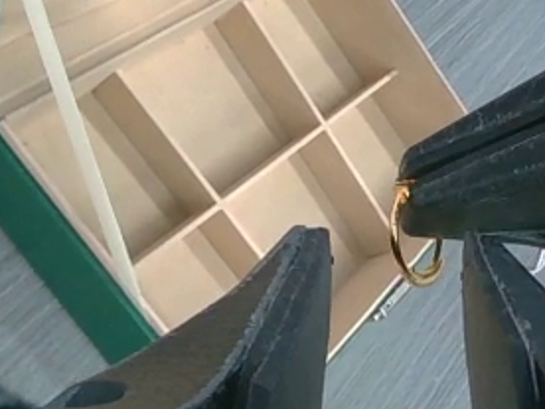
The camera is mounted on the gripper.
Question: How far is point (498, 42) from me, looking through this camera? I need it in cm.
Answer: About 57.5 centimetres

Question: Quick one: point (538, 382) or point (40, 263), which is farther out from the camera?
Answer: Point (40, 263)

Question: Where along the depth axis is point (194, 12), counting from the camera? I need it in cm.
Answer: About 36.9 centimetres

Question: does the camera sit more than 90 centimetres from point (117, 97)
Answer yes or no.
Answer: No

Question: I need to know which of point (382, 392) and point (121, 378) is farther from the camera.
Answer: Point (382, 392)

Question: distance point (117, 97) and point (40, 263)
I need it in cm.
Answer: About 8.3 centimetres

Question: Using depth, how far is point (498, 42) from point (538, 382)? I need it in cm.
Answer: About 53.9 centimetres

